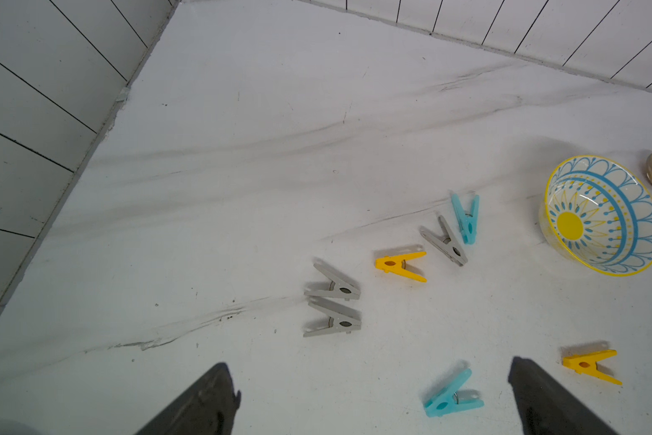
Prompt: In the camera's image, would moving the teal-blue plastic clothespin at [445, 404] straight to the left head it toward the yellow plastic clothespin at [579, 362]?
Response: No.

Prompt: If the teal-blue plastic clothespin at [445, 404] is going to bump into the yellow plastic clothespin at [579, 362] by moving sideways, it has to move which way in the picture, right or left?
Response: Right.

